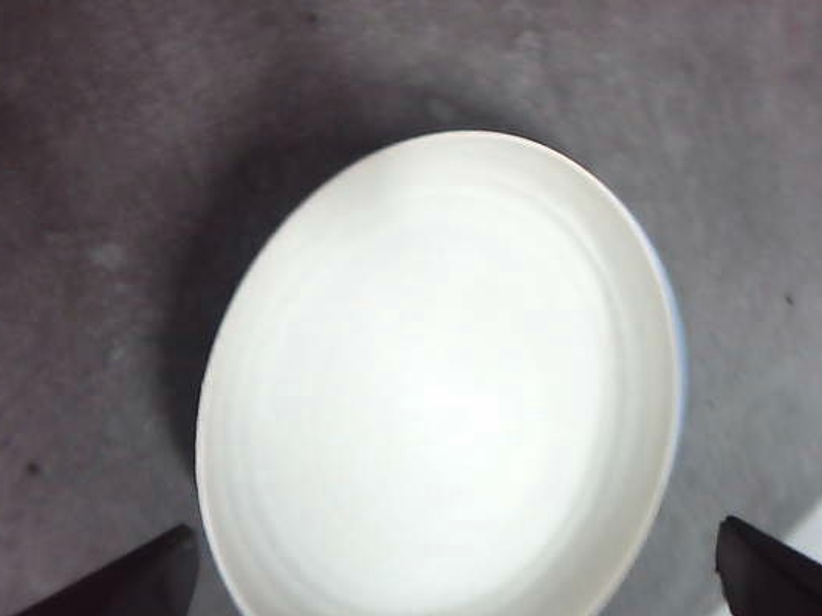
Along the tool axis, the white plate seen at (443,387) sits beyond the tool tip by 14.7 centimetres.
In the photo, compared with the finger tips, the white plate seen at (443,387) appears higher.
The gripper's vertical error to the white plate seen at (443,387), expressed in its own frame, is 3.0 centimetres down.
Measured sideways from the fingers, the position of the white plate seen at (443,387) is 0.8 centimetres left.
